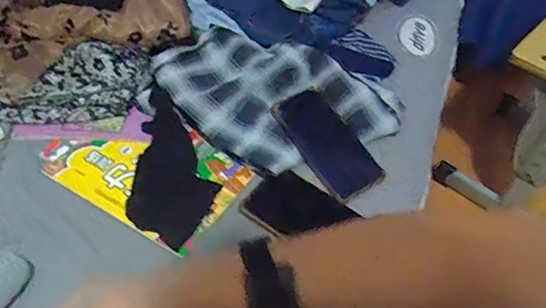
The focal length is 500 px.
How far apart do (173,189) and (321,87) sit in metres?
0.229

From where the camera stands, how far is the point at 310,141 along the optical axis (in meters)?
0.615

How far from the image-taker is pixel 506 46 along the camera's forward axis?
122.7 centimetres

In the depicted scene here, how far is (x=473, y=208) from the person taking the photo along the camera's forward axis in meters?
1.074

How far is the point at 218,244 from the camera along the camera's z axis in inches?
20.69

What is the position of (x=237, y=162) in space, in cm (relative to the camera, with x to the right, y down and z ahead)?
(-4.3, 1.0, 60.3)

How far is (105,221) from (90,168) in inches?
3.26

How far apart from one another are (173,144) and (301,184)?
0.162 m

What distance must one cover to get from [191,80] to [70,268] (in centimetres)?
26.9

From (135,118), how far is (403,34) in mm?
436

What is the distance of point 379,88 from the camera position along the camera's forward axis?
672mm

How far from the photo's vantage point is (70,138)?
2.075ft

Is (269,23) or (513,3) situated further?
(513,3)

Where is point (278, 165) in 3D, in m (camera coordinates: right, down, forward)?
(0.006, 0.013, 0.586)

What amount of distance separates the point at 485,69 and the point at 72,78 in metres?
1.045

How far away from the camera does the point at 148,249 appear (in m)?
0.522

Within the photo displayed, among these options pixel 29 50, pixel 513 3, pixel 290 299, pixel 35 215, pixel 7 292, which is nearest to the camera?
pixel 290 299

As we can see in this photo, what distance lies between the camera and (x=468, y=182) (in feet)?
3.523

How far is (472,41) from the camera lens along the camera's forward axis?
122.0 centimetres

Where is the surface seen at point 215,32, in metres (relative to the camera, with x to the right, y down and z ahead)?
(-0.083, -0.174, 0.719)

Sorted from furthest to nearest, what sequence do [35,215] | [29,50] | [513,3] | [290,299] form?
[513,3] > [29,50] > [35,215] > [290,299]

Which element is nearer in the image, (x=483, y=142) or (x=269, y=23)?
(x=269, y=23)
